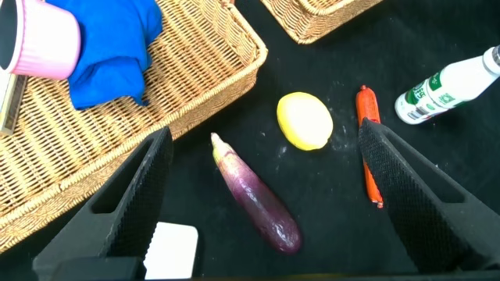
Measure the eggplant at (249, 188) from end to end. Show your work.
Real size ≈ 17.1 cm
Edges: (211, 138), (296, 251)
Apparent size = √((296 - 211)² + (251 - 138)²) = 141 px
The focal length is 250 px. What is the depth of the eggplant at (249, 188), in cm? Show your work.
Depth = focal length · real size / apparent size = 250 · 17.1 / 141 = 30.3 cm
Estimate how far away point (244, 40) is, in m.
0.33
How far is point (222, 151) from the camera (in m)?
0.32
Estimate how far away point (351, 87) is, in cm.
40.1
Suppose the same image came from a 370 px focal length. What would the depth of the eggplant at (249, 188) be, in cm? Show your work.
Depth = focal length · real size / apparent size = 370 · 17.1 / 141 = 44.9 cm
